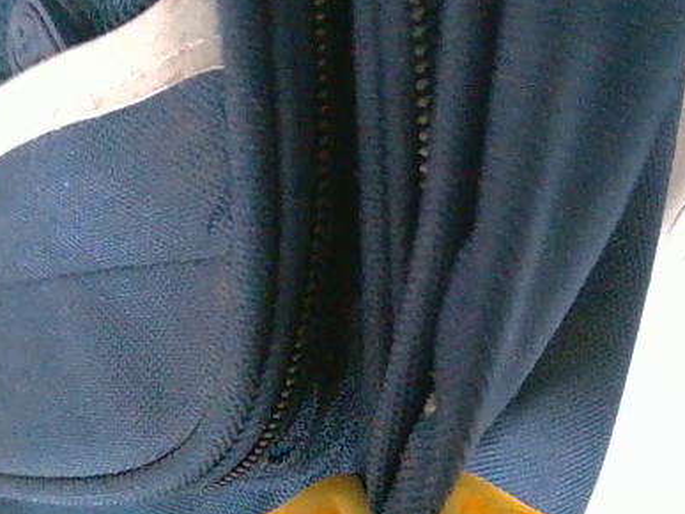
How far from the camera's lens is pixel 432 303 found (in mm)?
79

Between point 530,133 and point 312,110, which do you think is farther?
point 312,110

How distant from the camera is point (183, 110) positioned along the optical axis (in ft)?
0.352

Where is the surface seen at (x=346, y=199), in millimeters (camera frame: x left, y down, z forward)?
(-1, -8, 102)

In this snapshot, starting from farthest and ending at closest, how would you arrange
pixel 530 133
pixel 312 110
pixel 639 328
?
1. pixel 639 328
2. pixel 312 110
3. pixel 530 133

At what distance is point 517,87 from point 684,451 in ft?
0.298

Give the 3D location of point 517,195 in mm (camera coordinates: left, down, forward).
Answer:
(-19, -7, 75)

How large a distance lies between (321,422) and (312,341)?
1.8 centimetres

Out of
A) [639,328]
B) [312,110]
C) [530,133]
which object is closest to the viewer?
[530,133]

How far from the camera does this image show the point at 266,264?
101 mm

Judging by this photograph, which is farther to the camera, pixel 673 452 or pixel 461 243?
pixel 673 452

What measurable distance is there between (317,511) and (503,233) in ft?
0.126

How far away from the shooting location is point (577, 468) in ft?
0.411

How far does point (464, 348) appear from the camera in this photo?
77mm

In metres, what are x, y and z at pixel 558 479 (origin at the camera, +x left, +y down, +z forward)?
(-0.040, 0.041, 0.126)

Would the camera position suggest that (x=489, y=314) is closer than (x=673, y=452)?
Yes

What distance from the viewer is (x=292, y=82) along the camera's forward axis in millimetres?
93

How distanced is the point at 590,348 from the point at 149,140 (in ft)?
0.266

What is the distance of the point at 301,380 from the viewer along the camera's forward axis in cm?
11.2

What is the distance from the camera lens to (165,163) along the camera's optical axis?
0.112 m

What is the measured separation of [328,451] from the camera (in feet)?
0.398
